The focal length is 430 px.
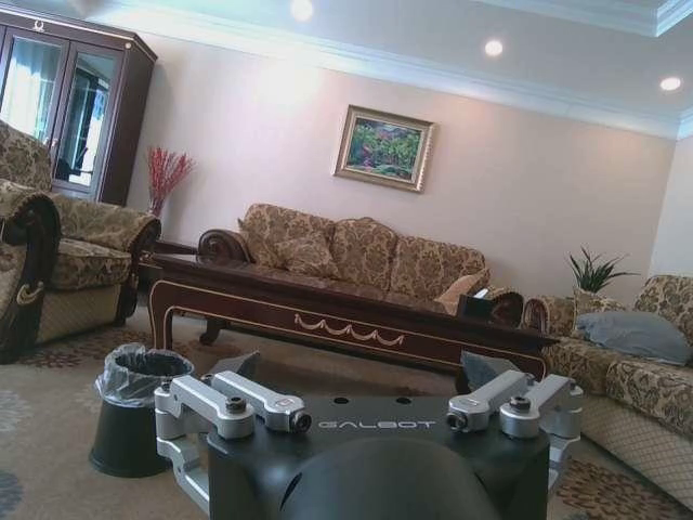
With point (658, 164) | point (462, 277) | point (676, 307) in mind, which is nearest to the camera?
point (676, 307)

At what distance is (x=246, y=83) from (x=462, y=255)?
2.427 m

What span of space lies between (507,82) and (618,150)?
117.4 centimetres

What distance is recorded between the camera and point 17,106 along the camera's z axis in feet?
11.359

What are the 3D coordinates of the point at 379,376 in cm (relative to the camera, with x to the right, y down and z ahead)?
(22.7, 68.0, 252.9)

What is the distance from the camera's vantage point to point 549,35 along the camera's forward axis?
3014 millimetres

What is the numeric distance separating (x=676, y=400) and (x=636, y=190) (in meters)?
2.918

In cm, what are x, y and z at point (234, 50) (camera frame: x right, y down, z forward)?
(-96.1, -190.7, 378.5)

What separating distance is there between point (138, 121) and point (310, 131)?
1.513m

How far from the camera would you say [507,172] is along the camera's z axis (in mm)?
3777

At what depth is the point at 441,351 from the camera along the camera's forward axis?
1.737m

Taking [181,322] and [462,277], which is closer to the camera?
[181,322]

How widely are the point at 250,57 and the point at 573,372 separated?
352.2 cm

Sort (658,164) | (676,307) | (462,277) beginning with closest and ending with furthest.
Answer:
(676,307) < (462,277) < (658,164)

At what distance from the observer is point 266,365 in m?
2.243

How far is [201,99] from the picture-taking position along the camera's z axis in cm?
379.1

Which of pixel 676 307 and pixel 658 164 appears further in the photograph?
pixel 658 164

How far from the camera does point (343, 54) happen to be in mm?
3775

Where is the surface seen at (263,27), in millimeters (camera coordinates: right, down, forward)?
(-694, -2097, 3757)

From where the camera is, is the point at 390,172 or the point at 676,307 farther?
the point at 390,172

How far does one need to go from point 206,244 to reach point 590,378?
93.33 inches

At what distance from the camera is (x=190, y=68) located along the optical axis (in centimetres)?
378.8

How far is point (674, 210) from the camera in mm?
3627
